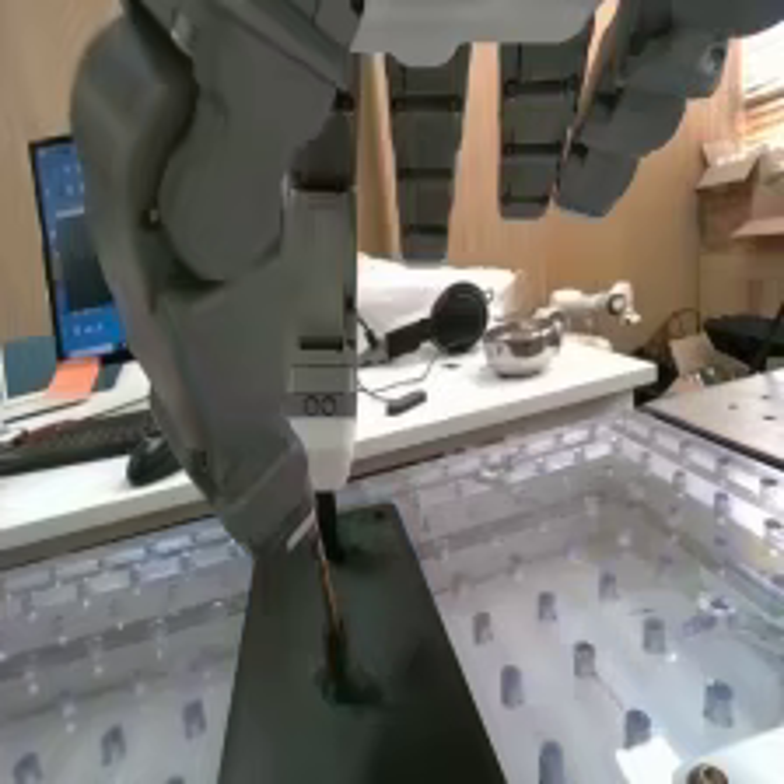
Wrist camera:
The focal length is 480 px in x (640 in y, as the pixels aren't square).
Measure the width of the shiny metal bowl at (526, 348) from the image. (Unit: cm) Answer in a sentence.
That'd be about 10.8 cm.

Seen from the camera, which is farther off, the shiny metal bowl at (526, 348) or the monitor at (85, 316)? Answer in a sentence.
The monitor is the more distant one.

